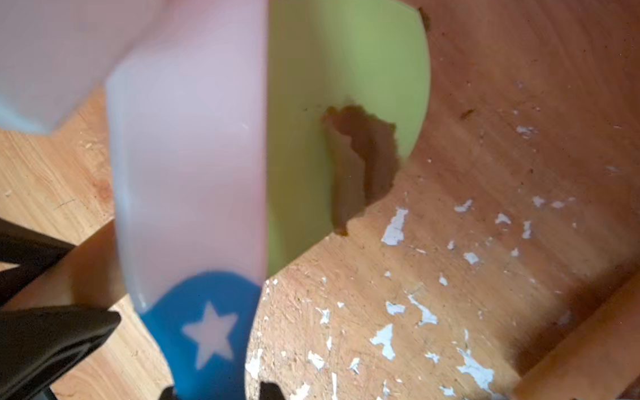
Q1. Give me the depth of the point at (565,166). Measure in cm.
A1. 21.7 cm

Q2. Distance between the point at (578,121) and the point at (565,166) please
Measure in cm.
A2. 2.0 cm

Q3. Measure how far the point at (278,290) and the point at (519,172) are from each other. Measure in cm.
A3. 13.3 cm

